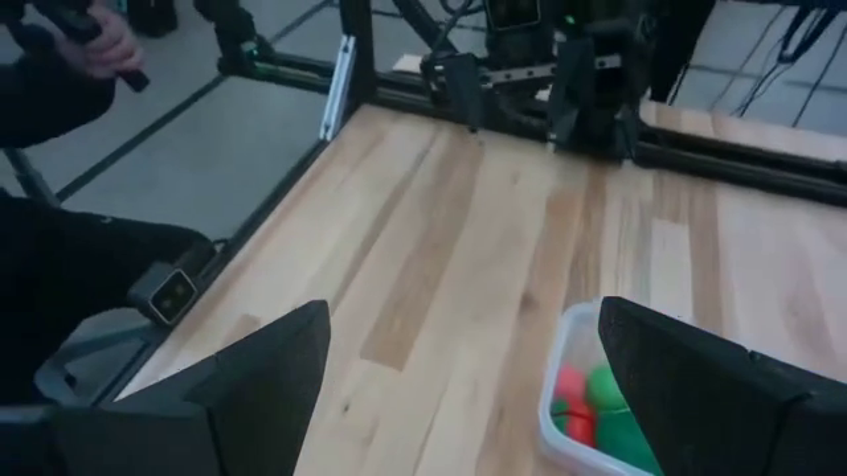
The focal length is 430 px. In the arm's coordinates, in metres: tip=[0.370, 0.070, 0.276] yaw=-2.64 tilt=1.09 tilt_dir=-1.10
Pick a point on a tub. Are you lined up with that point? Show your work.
Tub: at (597, 405)
Spot straight below the gripper: below the image
Gap right in the image ≈ 0.143 m
Gap up in the image ≈ 0.076 m
Image right, in the arm's axes = (cos(yaw), sin(yaw)) = (cos(-2.64), sin(-2.64)) = (-0.877, -0.481)
Image up, in the arm's axes = (-sin(yaw), cos(yaw)) = (0.481, -0.877)
Move = gap right × image right + gap up × image up = 0.143 × (-0.877, -0.481) + 0.076 × (0.481, -0.877) = (-0.089, -0.135) m
New position = tip + move = (0.370, 0.070) + (-0.089, -0.135) = (0.281, -0.065) m
Distance to move = √((-0.089)² + (-0.135)²) = 0.162 m
Lined up (within 0.02 m)? 0.162 ≥ 0.02, so no
